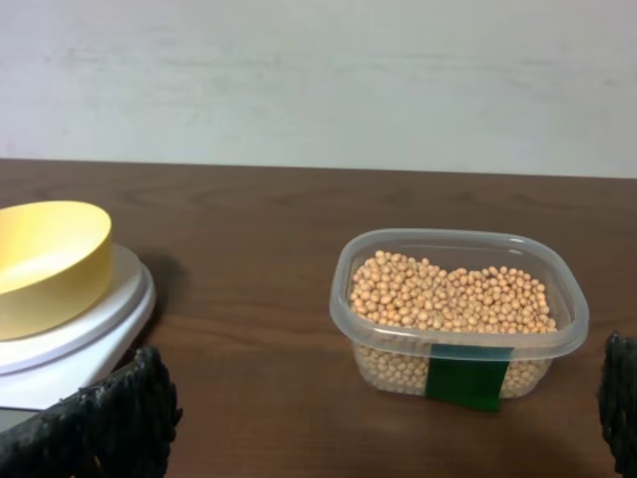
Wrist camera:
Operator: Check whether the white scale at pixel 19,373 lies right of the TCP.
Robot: no
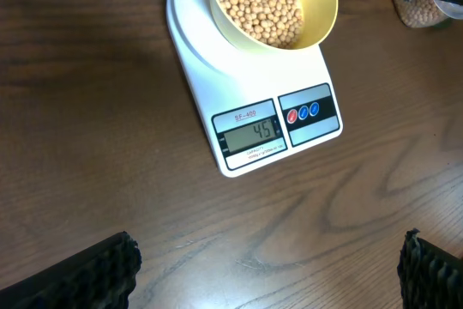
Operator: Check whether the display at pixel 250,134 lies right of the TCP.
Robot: no
